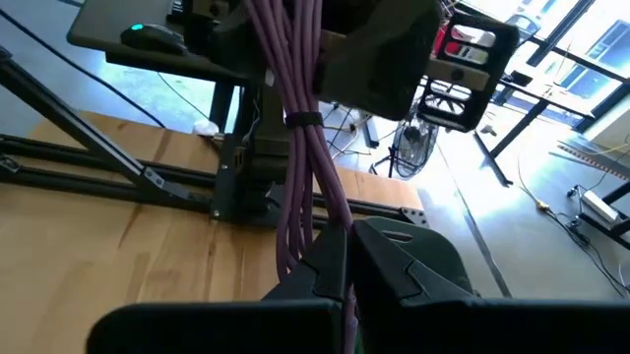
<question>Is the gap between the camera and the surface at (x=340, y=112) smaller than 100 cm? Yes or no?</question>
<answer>No</answer>
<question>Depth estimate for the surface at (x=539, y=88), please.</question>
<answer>Approximately 239 cm</answer>
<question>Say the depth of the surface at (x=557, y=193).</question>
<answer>Approximately 314 cm</answer>
